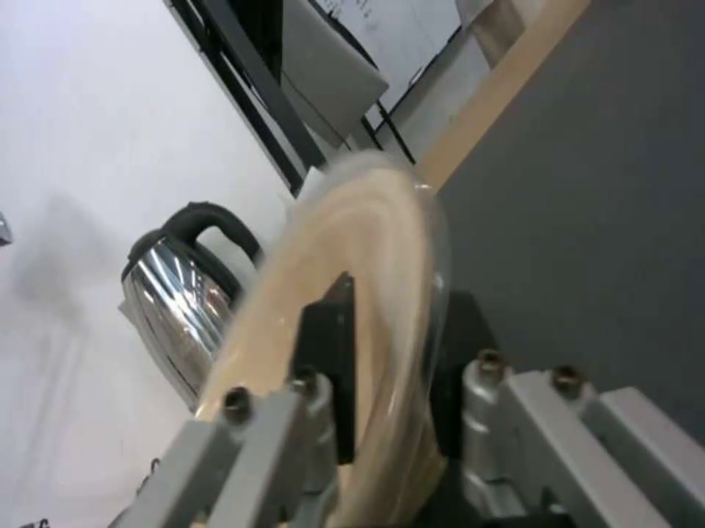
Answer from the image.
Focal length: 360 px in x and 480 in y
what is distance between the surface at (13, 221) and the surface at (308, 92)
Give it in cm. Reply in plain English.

About 143.7 centimetres.

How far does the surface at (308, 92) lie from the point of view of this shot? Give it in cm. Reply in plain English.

185.0 centimetres or so.

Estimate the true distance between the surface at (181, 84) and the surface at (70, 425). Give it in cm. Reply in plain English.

Looks like 55.4 centimetres.

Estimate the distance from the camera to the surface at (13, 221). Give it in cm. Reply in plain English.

About 61.0 centimetres.

